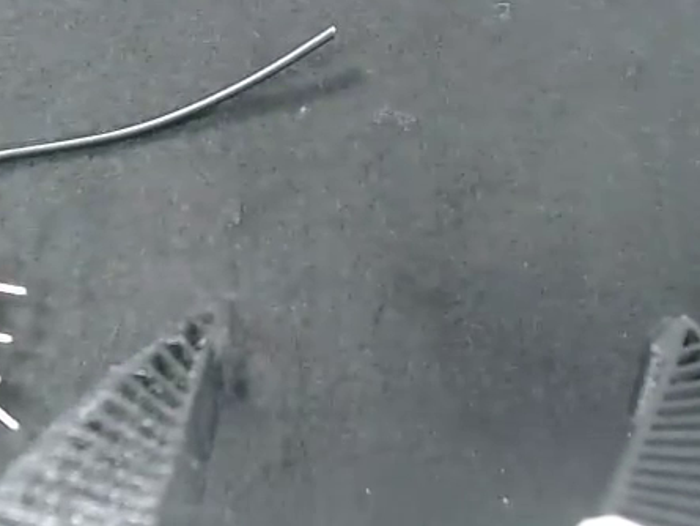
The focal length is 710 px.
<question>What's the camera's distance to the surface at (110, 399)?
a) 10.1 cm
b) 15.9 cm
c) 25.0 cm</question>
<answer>a)</answer>
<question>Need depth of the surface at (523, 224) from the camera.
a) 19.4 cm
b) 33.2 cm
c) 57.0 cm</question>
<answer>a)</answer>
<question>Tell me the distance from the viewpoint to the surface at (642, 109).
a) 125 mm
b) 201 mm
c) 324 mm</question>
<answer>b)</answer>
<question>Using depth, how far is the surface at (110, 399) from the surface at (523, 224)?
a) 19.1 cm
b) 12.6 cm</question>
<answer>b)</answer>
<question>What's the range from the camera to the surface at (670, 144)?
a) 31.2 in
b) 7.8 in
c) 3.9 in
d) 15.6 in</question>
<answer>b)</answer>
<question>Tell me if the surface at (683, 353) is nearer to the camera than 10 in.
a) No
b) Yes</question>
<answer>b)</answer>
